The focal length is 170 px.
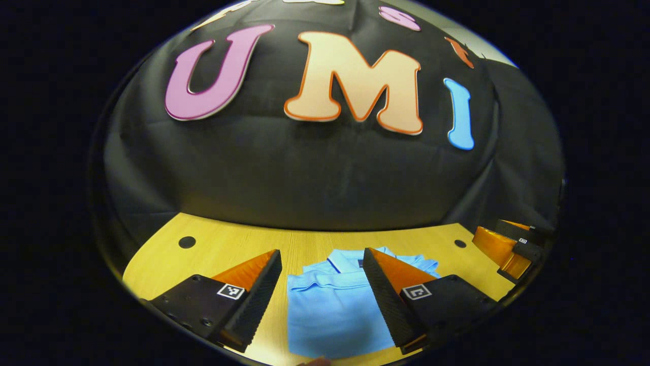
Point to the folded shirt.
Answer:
(330,315)

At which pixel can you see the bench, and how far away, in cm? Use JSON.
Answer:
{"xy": [228, 244], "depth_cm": 31.1}

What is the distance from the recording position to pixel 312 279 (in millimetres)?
243

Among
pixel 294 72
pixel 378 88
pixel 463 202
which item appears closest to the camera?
pixel 294 72

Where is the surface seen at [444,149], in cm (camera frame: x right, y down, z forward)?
(33.1, -11.1, 34.9)

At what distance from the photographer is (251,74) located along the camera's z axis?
0.237m

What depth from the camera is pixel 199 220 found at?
365 millimetres

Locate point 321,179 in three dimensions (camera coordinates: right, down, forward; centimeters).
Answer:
(-0.7, -1.3, 35.2)

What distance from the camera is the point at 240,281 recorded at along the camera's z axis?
75 millimetres

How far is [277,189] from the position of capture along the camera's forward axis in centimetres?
35.0

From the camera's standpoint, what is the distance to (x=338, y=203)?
38.2cm

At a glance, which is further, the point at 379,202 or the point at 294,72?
the point at 379,202

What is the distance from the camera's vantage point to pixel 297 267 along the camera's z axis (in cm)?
28.7

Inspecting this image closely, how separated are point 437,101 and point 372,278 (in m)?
0.472

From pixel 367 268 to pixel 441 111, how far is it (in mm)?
450

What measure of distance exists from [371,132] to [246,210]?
359 millimetres

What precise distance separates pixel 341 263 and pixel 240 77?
48.0 centimetres

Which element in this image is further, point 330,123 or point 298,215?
point 298,215

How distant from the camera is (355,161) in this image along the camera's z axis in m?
0.341
